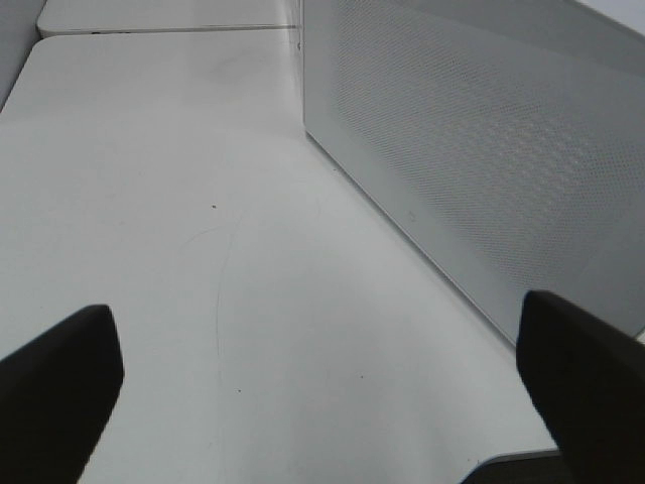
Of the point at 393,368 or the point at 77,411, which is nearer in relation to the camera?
the point at 77,411

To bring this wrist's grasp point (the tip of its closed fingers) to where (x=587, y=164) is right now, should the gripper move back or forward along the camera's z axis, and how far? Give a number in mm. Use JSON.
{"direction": "forward", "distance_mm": 137}

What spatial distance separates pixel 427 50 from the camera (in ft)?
1.073

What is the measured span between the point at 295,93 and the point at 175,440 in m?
0.406

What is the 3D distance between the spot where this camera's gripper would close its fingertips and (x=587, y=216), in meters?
0.210

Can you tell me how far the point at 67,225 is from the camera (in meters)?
0.470

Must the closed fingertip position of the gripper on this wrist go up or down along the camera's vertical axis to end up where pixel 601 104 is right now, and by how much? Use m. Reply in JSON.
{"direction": "up", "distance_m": 0.087}

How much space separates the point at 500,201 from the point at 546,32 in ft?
0.363

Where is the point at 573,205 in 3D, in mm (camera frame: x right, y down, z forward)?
(139, -8, 275)

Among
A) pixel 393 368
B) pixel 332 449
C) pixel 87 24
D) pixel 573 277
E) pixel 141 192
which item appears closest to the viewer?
pixel 573 277

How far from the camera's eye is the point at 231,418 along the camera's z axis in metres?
0.354

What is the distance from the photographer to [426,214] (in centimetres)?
40.7

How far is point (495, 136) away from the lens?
306 millimetres

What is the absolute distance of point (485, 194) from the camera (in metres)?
0.334

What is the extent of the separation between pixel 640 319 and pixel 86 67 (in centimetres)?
64.8

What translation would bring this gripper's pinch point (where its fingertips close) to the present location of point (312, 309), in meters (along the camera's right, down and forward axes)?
(-0.006, 0.042, 0.290)

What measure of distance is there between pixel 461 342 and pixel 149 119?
16.24 inches

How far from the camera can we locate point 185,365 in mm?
380

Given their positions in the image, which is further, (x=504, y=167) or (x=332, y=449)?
(x=332, y=449)

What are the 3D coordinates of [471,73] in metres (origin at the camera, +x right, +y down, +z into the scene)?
(0.091, -0.089, 0.302)

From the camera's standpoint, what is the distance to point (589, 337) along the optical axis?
0.095m

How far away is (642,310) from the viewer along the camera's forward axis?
0.264 metres

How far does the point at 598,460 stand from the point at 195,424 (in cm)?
31.0

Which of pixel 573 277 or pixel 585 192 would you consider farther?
pixel 573 277

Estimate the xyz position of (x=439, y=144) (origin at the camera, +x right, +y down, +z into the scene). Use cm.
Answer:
(8.5, -5.4, 35.6)

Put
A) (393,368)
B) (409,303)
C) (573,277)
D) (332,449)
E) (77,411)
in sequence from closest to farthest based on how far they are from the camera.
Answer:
(77,411) → (573,277) → (332,449) → (393,368) → (409,303)

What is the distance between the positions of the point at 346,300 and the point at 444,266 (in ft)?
0.286
